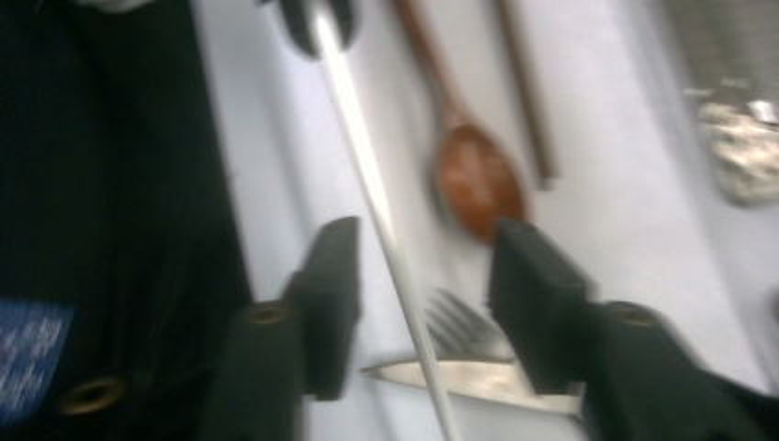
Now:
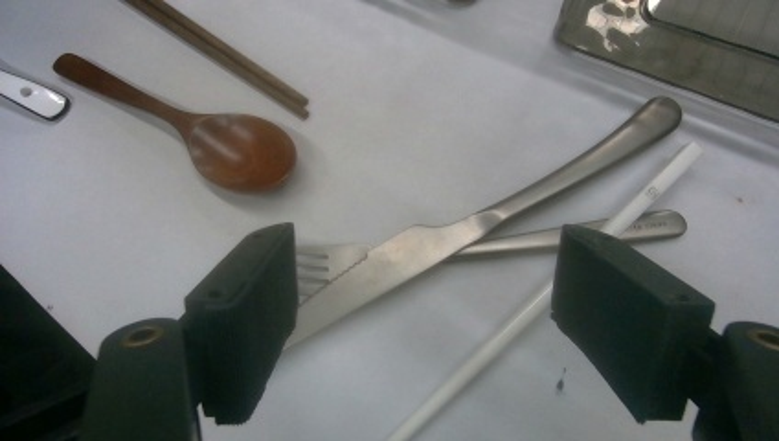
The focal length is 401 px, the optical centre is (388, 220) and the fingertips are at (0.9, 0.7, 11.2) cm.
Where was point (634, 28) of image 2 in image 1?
out of view
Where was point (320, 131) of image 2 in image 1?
[548, 213]
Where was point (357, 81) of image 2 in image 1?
[606, 193]
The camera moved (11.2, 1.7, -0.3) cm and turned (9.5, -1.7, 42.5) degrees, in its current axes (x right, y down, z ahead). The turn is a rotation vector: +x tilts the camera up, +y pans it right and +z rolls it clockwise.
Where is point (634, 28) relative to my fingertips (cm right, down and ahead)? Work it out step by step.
In image 1: out of view, so can't triangulate
Estimated depth ≈ 19.7 cm
Right of the camera ≈ 12.2 cm
Down from the camera ≈ -9.6 cm
Offset = (right, down, depth) - fingertips = (12.2, -9.6, 19.7) - (0.9, 0.7, 11.2) = (11.3, -10.3, 8.5) cm
Would the fingertips close on that exact spot? no
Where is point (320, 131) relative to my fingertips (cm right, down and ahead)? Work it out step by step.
In image 1: (548, 213)
Lens distortion: small
With the camera's turn undone = (548, 213) rotated by (-9.5, 1.7, -42.5) degrees = (535, 163)
Parallax in x = 535 - 320 = 215 px
Pixels from centre = 535 - 388 = 147 px
Depth = (focal length · move right - pixels from centre · move ahead) / parallax = (401 · 11.2 - 147 · (-0.3)) / 215 = (4491.2 - (-44.1)) / 215 = 4535.3 / 215 = 21.1 cm
Right of the camera = (x - centre x) · depth / focal length = (320 - 388) · 21.1 / 401 = -3.6 cm
Down from the camera = (y - centre y) · depth / focal length = (131 - 220) · 21.1 / 401 = -4.7 cm
Offset = (right, down, depth) - fingertips = (-3.6, -4.7, 21.1) - (0.9, 0.7, 11.2) = (-4.5, -5.4, 9.9) cm
Would the fingertips close on that exact spot? no
